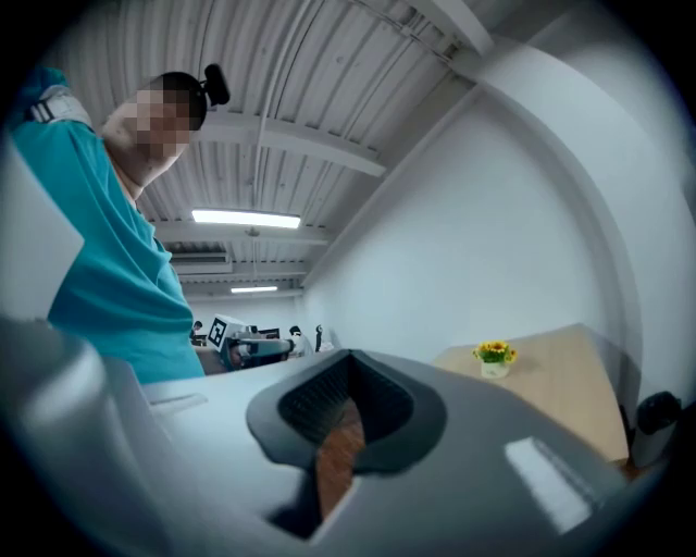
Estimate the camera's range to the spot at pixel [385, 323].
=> I'd say 1.93 m.
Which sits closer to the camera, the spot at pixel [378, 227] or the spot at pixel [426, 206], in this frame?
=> It looks like the spot at pixel [426, 206] is nearer.
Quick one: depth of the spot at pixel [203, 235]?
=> Its depth is about 2.01 m.
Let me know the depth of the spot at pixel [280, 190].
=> I'd say 1.90 m.
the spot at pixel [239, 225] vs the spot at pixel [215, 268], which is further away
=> The spot at pixel [215, 268] is further.
